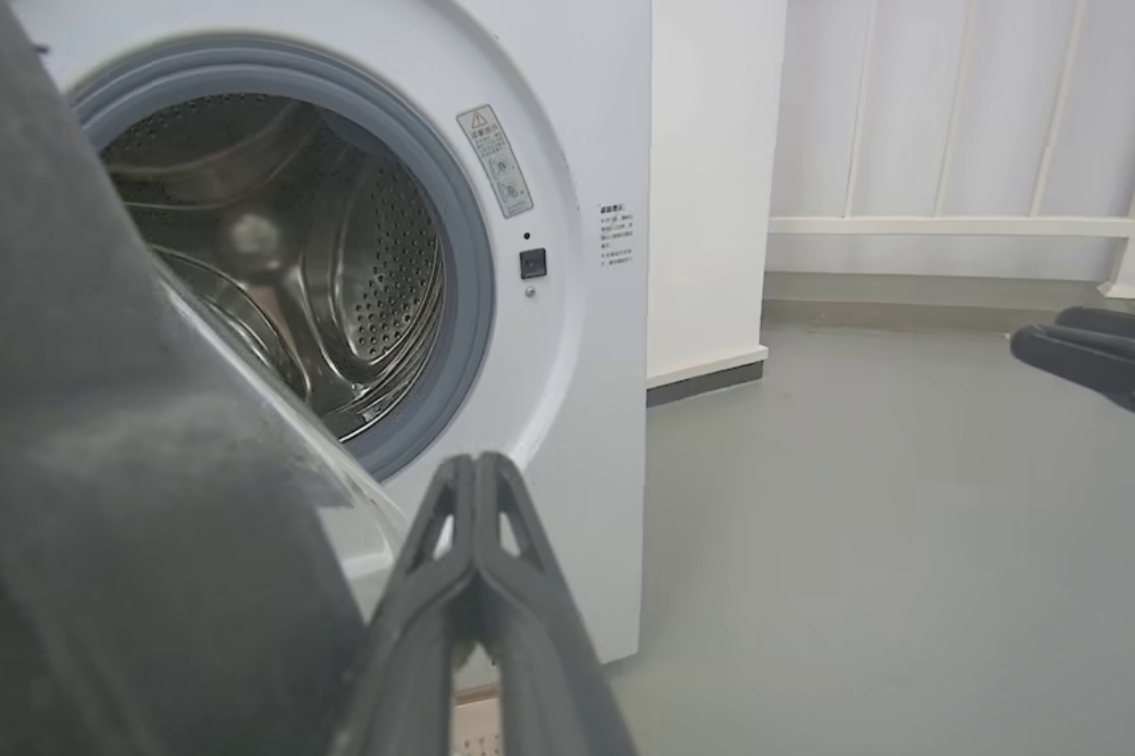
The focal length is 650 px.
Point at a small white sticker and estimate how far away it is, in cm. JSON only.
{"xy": [482, 127], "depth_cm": 46.4}
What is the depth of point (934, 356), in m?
1.41
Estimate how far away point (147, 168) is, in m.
0.72
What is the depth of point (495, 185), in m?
0.49
